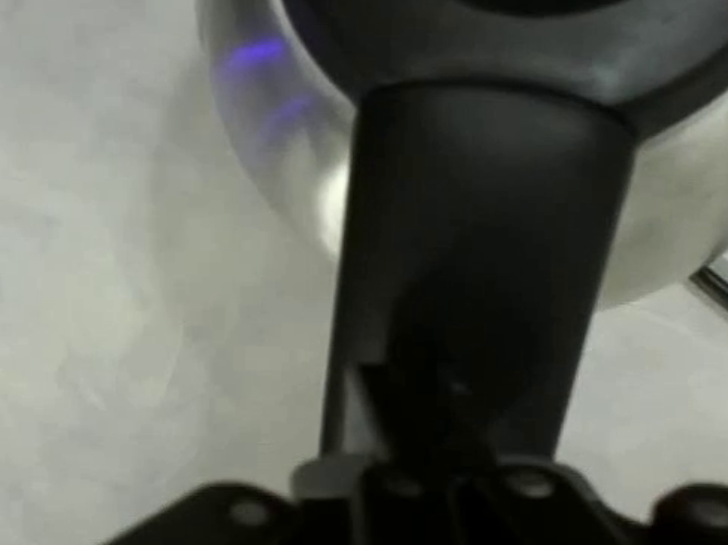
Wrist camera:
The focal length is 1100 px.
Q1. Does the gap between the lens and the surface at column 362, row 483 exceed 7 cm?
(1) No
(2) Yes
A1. (2) Yes

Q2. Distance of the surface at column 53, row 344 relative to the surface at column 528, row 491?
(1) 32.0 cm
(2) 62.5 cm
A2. (1) 32.0 cm

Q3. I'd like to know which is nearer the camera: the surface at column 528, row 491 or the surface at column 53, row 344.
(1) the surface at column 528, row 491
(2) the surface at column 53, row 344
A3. (1) the surface at column 528, row 491

